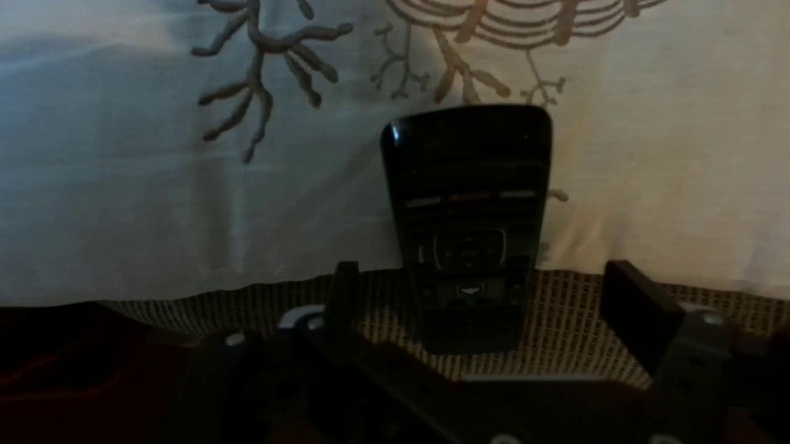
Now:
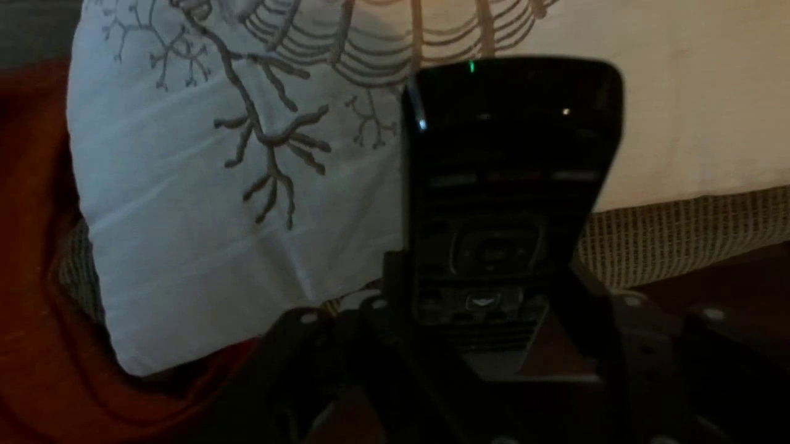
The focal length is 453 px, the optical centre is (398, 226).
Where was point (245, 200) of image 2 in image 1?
[201, 104]
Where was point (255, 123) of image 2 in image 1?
[252, 15]
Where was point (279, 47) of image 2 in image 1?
out of view
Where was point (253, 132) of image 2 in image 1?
[245, 24]
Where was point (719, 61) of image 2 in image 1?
out of view
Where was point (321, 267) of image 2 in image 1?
[268, 230]
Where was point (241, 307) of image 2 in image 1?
[137, 249]
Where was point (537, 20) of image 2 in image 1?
[627, 17]
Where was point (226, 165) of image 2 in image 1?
[193, 52]
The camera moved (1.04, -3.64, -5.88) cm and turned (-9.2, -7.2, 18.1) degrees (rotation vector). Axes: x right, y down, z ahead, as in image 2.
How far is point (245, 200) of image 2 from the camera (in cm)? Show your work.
Match in image 1: (201, 104)
Lens distortion: small
With the camera's turn undone = (201, 104) rotated by (9.2, 7.2, -18.1) degrees = (219, 91)
Shift in y = 91 - 200 = -109 px
Pixels from centre = 91 - 226 = -135 px
Depth = (focal length * move down - pixels from centre * move ahead) / shift = (453 * (-3.64) - (-135) * (-5.88)) / (-109) = (-1648.92 - 793.8) / (-109) = -2442.72 / (-109) = 22.4 cm
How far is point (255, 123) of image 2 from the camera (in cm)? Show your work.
Match in image 1: (252, 15)
Lens distortion: small
With the camera's turn undone = (252, 15) rotated by (9.2, 7.2, -18.1) degrees = (231, -17)
Shift in y = -17 - 123 = -140 px
Pixels from centre = -17 - 226 = -243 px
Depth = (focal length * move down - pixels from centre * move ahead) / shift = (453 * (-3.64) - (-243) * (-5.88)) / (-140) = (-1648.92 - 1428.84) / (-140) = -3077.76 / (-140) = 22.0 cm
